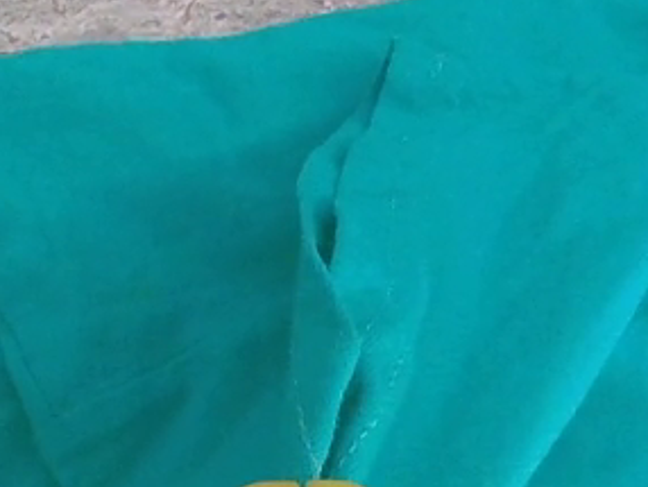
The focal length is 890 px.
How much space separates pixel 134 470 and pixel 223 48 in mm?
114

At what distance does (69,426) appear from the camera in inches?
7.12

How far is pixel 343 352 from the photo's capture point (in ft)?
0.579

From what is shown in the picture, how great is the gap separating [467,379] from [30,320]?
9.5 cm

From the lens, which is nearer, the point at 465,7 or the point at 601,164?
the point at 601,164

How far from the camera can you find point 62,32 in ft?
0.779

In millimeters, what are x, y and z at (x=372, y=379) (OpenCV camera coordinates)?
(10, 28, 186)

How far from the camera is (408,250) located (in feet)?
0.676

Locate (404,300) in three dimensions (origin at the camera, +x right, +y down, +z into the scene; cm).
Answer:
(1.8, 1.2, 19.8)

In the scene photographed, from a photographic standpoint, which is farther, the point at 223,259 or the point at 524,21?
the point at 524,21

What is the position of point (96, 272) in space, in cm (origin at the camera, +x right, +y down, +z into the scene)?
(-5.1, 0.7, 19.9)

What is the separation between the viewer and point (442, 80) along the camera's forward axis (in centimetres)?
24.1

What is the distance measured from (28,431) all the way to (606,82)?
0.570ft

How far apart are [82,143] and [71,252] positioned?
3.0 centimetres

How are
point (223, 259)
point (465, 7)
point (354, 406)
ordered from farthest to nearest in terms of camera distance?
point (465, 7) > point (223, 259) > point (354, 406)

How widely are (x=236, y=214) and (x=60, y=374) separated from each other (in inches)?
2.18

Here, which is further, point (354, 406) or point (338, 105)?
point (338, 105)

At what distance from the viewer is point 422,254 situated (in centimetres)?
20.6

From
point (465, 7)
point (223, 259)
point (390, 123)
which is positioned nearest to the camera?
point (223, 259)

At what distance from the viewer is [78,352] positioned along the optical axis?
7.45 inches

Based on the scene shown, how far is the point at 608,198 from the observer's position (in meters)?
0.220

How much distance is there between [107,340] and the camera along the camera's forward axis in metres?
0.192
